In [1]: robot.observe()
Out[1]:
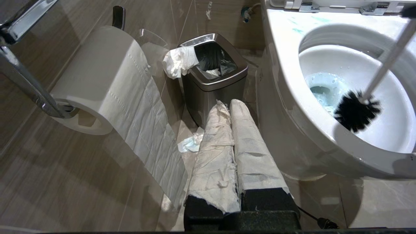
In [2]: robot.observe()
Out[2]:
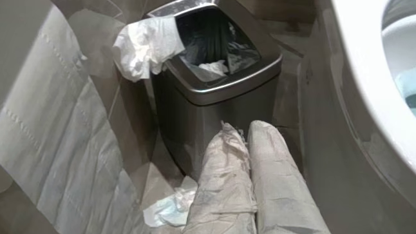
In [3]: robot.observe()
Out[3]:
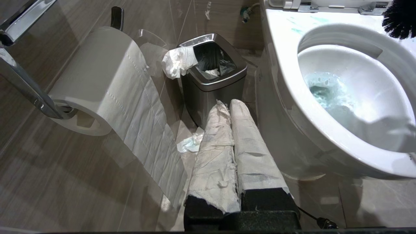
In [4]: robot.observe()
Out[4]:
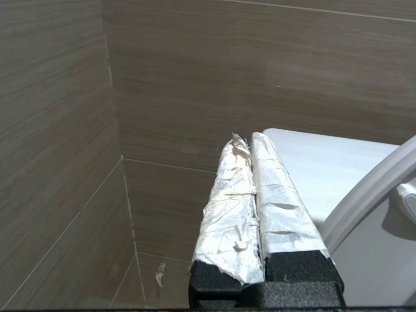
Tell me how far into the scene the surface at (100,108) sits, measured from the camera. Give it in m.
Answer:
0.482 m
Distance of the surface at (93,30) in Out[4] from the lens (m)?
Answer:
0.426 m
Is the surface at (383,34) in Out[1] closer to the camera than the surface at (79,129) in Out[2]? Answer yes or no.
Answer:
no
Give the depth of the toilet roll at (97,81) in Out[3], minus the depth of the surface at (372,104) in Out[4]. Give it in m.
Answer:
-0.243 m
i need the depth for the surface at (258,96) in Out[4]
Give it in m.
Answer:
0.482 m
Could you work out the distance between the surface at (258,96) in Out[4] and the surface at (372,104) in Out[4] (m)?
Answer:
0.188 m
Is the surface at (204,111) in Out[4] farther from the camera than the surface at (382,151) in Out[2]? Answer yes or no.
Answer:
yes
